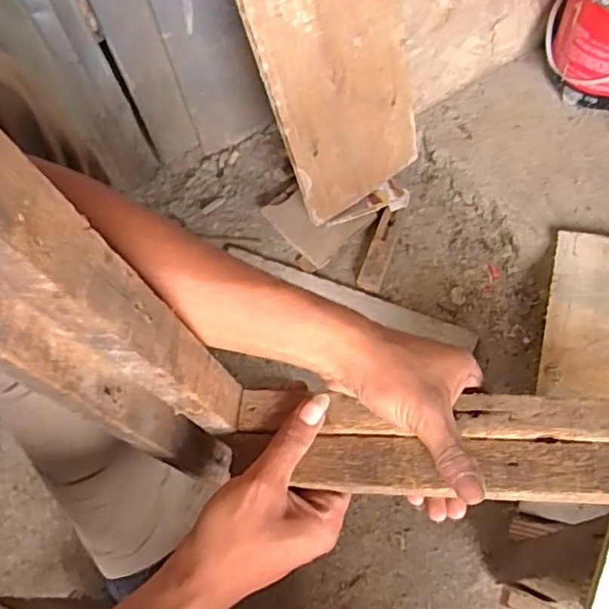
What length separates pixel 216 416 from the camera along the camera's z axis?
362mm

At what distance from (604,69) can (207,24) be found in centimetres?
51.7

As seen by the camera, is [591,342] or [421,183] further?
[421,183]

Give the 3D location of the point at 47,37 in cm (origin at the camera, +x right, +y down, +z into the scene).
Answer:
(-26.6, -27.9, 64.2)

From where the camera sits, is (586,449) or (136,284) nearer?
(136,284)

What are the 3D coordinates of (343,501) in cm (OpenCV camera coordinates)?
(2.6, 12.5, 36.6)

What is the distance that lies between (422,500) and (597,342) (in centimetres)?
40.7

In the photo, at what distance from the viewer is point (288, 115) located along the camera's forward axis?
642 millimetres

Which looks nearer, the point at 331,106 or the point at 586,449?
the point at 586,449

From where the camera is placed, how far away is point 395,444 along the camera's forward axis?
36.1 cm

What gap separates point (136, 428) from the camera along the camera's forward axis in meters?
0.374

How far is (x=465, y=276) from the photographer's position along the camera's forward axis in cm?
76.5

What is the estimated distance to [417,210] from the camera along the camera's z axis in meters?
0.815

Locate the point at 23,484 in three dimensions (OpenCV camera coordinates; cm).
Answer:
(-32.3, 21.0, 70.9)

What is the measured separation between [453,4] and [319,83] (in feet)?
0.805

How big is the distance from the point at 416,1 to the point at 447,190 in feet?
0.800

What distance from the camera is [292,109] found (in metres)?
0.638

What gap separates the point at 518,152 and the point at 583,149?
0.299ft

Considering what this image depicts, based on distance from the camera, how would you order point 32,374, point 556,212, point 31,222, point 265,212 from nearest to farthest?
point 31,222 < point 32,374 < point 556,212 < point 265,212

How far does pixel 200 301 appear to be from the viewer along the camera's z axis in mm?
319

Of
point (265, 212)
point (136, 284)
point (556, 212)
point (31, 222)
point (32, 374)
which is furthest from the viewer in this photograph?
point (265, 212)

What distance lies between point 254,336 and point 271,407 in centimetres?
6.6

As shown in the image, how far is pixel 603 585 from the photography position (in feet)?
1.171
